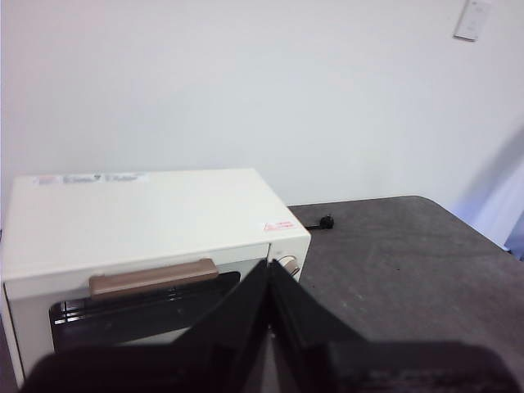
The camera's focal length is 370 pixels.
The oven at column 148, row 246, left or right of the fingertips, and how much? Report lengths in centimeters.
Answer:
13.7 to the left
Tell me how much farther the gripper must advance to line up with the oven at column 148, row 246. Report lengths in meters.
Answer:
0.273
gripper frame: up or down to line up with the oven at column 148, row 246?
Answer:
down
